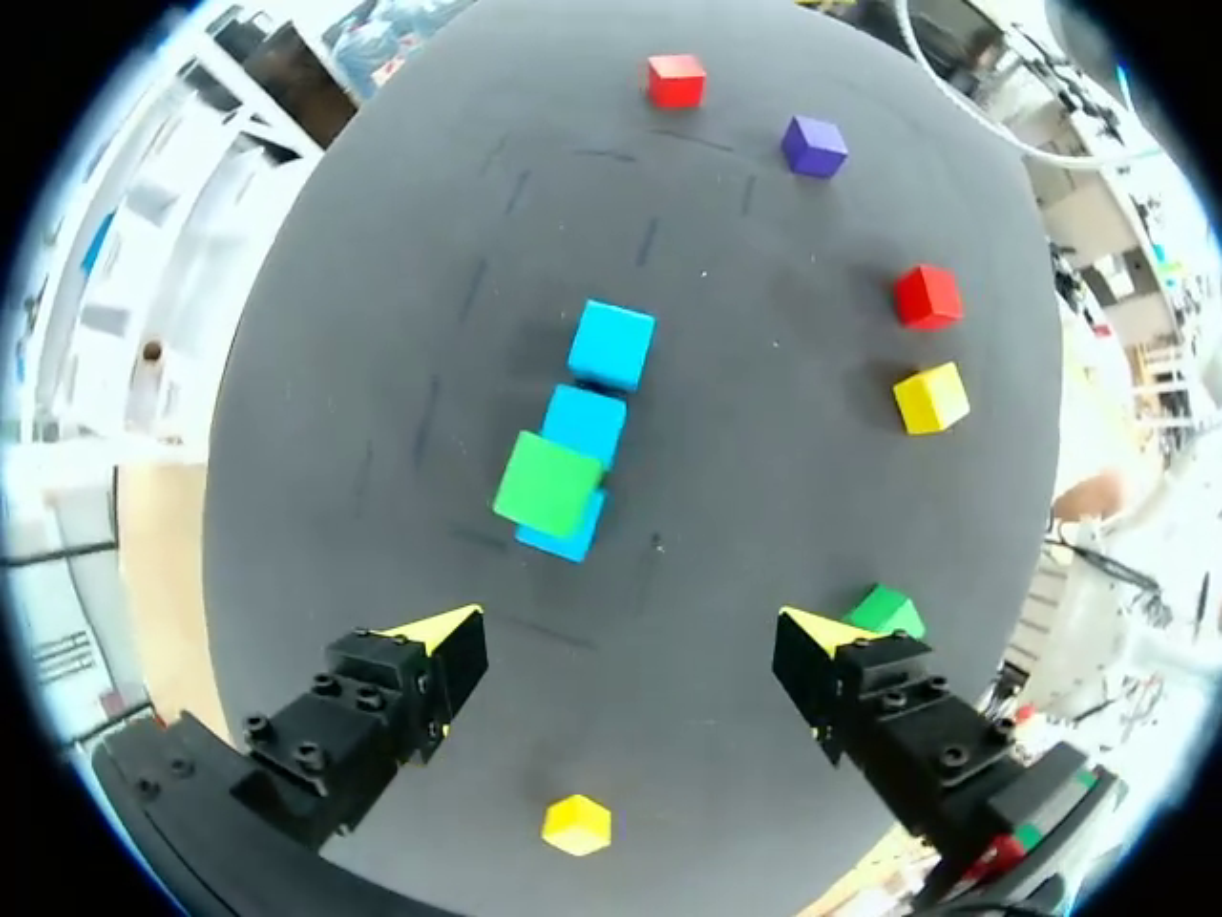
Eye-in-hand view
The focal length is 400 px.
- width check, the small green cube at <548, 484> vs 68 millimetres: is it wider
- No.
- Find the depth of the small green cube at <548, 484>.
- Approximately 13.4 centimetres.
